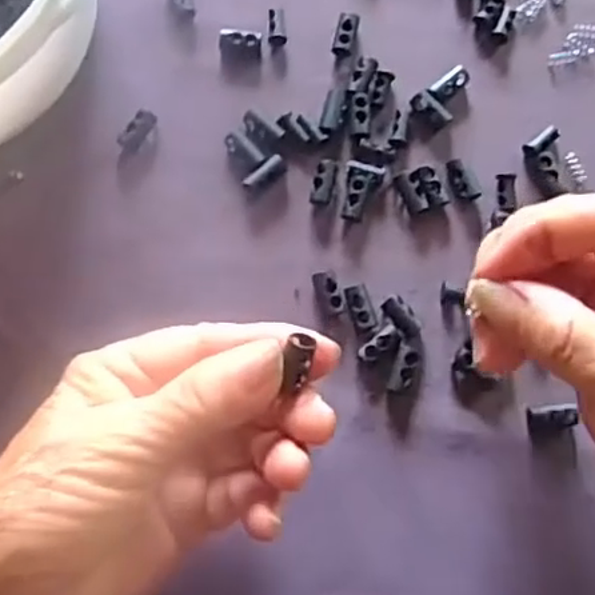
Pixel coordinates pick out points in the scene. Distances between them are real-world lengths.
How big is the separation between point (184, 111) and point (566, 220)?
168mm

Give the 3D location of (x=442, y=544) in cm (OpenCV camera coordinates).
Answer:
(5.4, 9.2, 30.3)

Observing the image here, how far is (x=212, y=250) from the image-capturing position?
12.54 inches

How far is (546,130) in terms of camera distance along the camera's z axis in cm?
32.4

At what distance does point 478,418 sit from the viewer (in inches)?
12.23

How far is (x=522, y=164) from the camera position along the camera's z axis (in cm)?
32.5

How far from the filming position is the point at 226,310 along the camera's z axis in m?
0.317

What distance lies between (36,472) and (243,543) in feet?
0.328

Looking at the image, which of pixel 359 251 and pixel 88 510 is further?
pixel 359 251

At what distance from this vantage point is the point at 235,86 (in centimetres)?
32.6

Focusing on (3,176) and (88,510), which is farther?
(3,176)

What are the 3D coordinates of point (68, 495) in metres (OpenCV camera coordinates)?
(-0.064, 0.055, 0.221)

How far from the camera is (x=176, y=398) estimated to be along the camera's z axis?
231 millimetres

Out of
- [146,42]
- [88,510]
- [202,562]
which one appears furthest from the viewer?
[146,42]

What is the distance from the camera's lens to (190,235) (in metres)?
0.319

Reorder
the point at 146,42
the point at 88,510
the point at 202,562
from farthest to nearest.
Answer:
1. the point at 146,42
2. the point at 202,562
3. the point at 88,510

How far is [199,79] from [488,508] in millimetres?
209

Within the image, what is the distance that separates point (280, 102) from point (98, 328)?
0.121m

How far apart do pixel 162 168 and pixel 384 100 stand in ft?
0.324

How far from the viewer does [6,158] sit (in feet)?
1.027

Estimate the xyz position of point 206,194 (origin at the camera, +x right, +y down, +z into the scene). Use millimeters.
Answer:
(-38, -44, 321)

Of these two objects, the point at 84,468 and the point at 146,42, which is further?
the point at 146,42

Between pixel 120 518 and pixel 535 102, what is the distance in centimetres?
23.7
